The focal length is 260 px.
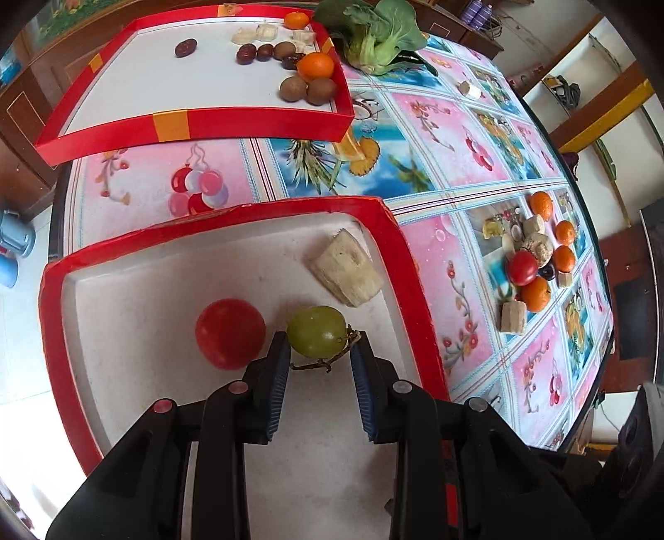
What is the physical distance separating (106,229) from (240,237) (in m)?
0.095

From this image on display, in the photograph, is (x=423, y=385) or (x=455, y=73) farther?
(x=455, y=73)

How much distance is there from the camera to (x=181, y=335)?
118mm

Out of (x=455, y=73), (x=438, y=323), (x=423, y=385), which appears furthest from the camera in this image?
(x=455, y=73)

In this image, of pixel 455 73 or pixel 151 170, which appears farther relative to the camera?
pixel 455 73

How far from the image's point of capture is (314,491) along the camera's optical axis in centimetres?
11.2

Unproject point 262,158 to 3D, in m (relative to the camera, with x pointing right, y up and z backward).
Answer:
(-0.040, 0.080, -0.165)

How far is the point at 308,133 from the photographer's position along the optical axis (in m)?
0.170

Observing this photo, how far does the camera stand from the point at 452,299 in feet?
0.567

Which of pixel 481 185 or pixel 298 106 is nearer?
pixel 298 106

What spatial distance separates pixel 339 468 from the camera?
4.72 inches

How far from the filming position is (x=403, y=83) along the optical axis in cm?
23.5

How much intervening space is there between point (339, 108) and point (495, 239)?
18.5cm

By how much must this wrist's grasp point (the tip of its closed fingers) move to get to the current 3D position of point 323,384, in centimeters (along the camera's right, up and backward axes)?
(0.2, -2.7, -0.1)

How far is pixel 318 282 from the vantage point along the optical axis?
0.477 ft

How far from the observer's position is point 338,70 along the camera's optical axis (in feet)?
0.566

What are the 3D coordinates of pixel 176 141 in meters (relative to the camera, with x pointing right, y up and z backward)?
(-0.107, 0.098, -0.151)

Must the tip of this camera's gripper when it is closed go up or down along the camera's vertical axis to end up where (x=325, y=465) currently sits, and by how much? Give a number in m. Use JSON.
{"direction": "down", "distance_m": 0.078}

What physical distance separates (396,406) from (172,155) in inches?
7.77

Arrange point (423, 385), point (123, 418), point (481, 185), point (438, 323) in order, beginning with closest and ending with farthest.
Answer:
1. point (123, 418)
2. point (423, 385)
3. point (438, 323)
4. point (481, 185)

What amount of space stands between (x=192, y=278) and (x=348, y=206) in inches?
3.78

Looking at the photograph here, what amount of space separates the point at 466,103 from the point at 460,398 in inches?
14.72

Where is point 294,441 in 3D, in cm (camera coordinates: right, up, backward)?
(-1.3, -9.3, -11.9)

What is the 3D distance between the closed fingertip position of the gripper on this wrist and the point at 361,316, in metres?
0.032

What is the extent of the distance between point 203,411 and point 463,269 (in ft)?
0.645

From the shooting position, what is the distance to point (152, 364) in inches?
4.30

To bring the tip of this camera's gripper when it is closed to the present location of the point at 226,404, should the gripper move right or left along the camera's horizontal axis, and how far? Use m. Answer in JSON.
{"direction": "left", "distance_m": 0.029}
